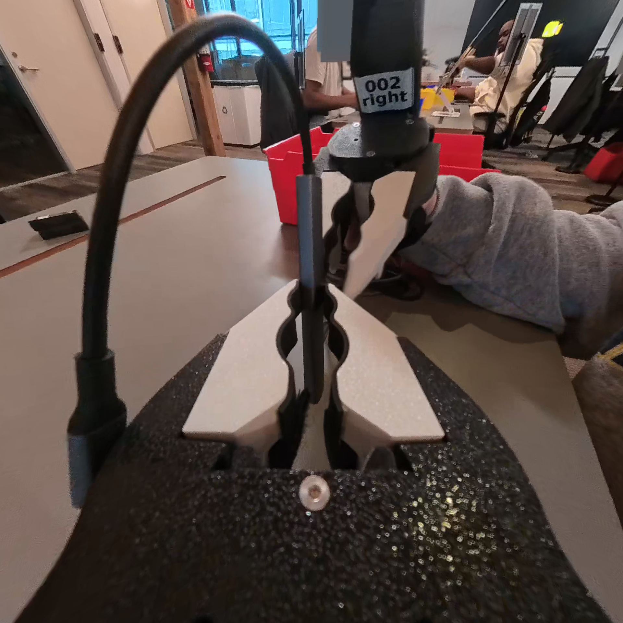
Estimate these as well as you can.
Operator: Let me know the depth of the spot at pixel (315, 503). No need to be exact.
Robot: about 5 cm
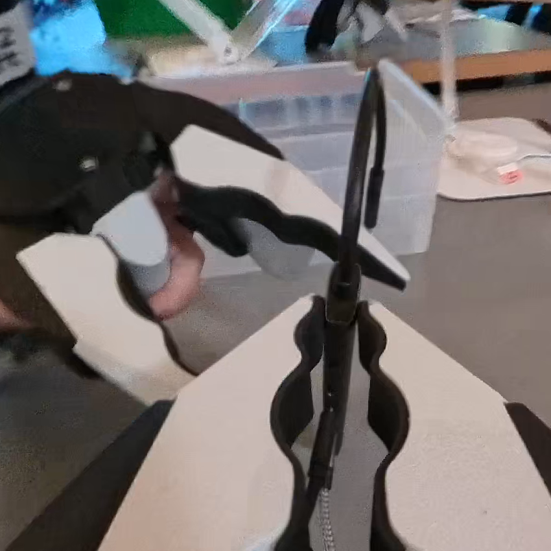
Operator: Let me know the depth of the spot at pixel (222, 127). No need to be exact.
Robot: about 21 cm
